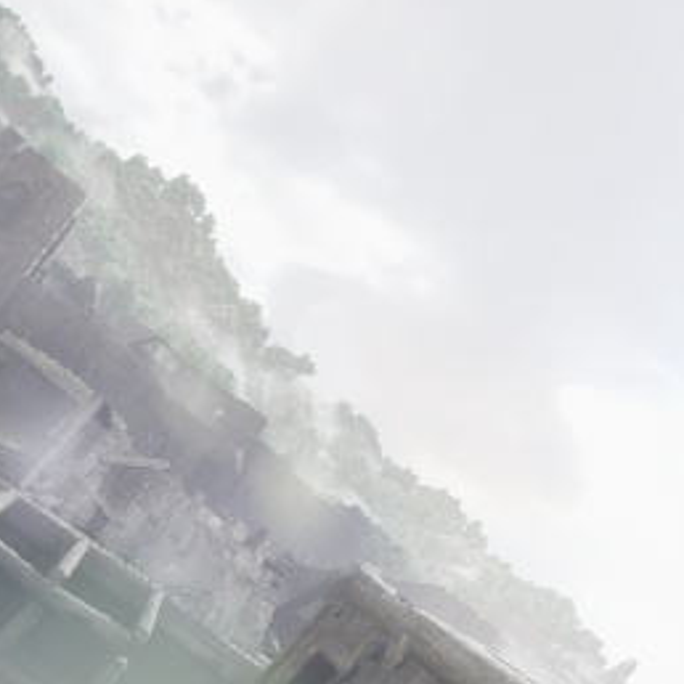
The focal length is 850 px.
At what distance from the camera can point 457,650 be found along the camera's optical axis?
8.14 metres

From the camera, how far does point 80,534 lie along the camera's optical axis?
66.6ft

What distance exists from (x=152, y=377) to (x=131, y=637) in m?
34.8

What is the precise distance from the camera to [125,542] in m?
21.2

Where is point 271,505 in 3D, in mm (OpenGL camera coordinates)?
(-6725, -15158, -76566)

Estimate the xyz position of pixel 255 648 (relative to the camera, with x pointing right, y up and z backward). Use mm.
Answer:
(-2278, -8034, -21206)

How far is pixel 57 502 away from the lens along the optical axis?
20560 mm

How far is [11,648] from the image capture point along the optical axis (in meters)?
17.1

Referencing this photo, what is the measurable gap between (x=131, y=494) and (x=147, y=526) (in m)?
1.04

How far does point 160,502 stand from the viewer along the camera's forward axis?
23.3 m

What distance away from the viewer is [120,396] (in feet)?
166

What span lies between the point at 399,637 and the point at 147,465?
1639 centimetres

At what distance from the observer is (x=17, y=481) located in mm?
20111

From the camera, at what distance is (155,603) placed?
19169 mm

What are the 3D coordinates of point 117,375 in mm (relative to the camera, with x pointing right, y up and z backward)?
(-13954, -2128, -50943)
